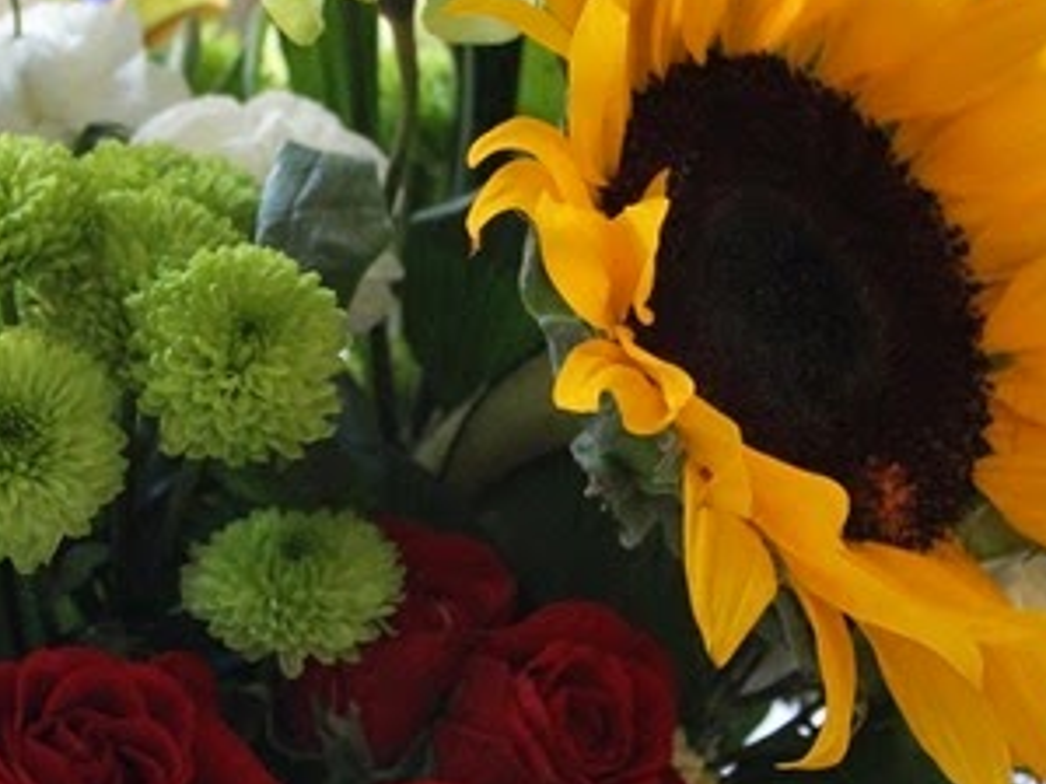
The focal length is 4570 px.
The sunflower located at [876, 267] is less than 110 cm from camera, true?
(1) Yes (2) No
(1)
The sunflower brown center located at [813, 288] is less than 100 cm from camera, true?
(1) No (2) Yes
(2)
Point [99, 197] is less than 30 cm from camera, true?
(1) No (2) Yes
(1)
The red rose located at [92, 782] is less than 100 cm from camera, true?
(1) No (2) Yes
(2)
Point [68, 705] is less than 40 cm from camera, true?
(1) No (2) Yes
(1)
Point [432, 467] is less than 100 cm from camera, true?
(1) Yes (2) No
(1)
